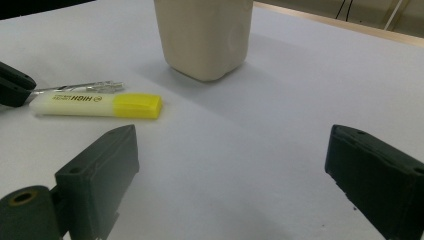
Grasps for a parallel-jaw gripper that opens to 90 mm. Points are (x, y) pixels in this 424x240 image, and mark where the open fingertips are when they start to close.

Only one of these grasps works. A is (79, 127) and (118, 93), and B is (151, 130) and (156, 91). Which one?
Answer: A

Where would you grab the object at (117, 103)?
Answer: [[85, 127], [106, 92]]

